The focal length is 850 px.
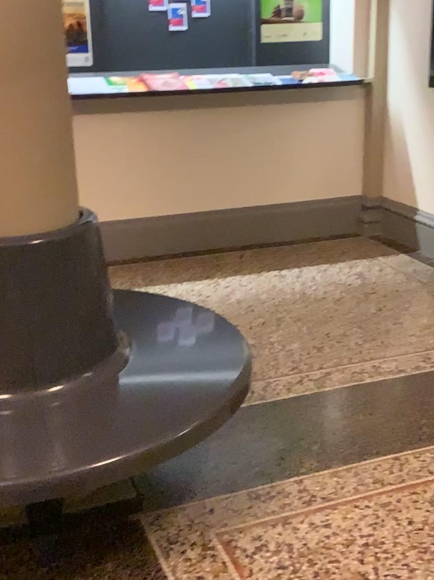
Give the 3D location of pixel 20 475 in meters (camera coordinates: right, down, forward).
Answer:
(-0.45, 0.42, 2.01)

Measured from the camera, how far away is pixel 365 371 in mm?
3499

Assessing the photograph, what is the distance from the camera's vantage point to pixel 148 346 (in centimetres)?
268

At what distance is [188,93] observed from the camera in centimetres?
491

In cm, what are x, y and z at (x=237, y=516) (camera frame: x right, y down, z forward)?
(6, 67, 257)

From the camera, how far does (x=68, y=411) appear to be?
2.29m

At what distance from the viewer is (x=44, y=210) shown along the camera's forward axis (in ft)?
7.79

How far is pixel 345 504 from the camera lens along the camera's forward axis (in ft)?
8.54

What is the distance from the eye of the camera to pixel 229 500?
2.65m

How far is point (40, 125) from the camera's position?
7.59 feet

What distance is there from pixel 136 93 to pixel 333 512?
299 cm

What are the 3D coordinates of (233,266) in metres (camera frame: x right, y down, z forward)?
(0.09, -0.14, 4.97)

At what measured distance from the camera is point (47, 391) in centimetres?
237
